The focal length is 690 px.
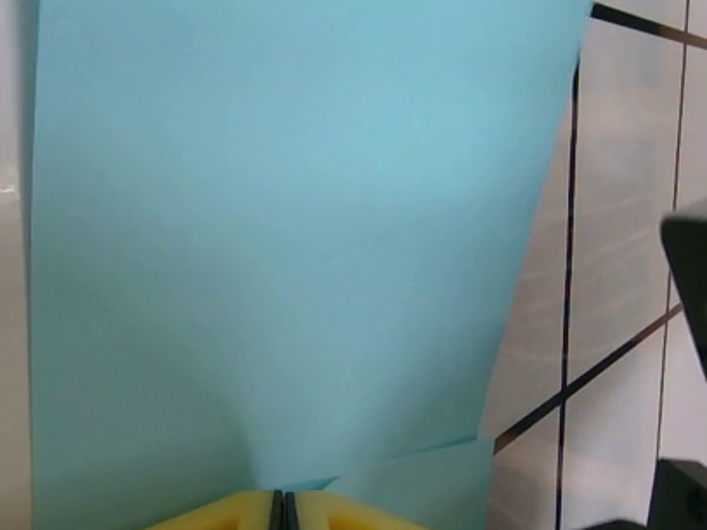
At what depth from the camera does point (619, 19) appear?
198 millimetres

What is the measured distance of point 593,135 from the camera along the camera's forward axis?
0.624 feet

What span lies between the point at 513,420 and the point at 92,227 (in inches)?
4.83

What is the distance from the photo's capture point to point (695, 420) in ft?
1.076

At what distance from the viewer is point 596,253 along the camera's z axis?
20.2 centimetres

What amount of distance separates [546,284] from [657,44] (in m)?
0.103

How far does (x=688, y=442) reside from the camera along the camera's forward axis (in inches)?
12.70

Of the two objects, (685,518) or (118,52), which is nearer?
(118,52)

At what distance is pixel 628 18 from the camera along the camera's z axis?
0.667ft

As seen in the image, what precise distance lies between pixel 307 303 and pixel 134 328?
0.031 m

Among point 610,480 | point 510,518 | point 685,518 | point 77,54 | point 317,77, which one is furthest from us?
point 610,480

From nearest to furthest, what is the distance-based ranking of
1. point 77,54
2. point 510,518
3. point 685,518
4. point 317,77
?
point 77,54
point 317,77
point 685,518
point 510,518

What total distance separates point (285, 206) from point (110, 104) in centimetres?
3.1

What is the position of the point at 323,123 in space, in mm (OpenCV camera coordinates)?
(-5, -21, 102)

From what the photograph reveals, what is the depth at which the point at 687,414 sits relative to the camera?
0.314 metres

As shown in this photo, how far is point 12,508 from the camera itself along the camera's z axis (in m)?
0.068

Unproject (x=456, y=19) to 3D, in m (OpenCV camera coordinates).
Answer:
(0.019, -0.045, 0.129)

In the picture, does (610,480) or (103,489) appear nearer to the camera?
(103,489)

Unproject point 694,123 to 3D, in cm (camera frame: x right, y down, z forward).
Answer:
(12.7, -5.3, 27.2)

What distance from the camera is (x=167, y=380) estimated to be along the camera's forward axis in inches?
3.26

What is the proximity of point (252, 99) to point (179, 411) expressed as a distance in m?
0.042

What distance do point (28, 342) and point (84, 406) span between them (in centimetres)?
1.0

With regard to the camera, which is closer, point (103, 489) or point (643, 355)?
point (103, 489)
